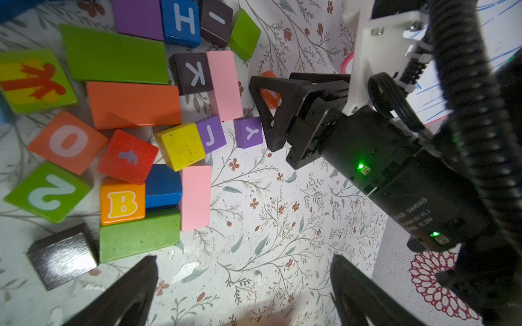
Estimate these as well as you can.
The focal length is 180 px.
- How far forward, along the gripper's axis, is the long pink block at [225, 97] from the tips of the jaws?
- Roughly 124 millimeters.
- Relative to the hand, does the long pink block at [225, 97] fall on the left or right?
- Left.
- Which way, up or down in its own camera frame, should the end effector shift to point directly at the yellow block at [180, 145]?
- Up.
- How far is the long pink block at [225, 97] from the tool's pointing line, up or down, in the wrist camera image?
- 59 millimeters up.
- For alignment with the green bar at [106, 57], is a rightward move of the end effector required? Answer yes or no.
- No.
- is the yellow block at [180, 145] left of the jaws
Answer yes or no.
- Yes.
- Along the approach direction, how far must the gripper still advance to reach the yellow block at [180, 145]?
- Roughly 74 millimeters.
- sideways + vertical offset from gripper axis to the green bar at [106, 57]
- 95 millimeters left; 92 millimeters up.
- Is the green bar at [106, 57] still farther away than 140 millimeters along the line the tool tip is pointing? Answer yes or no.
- No.
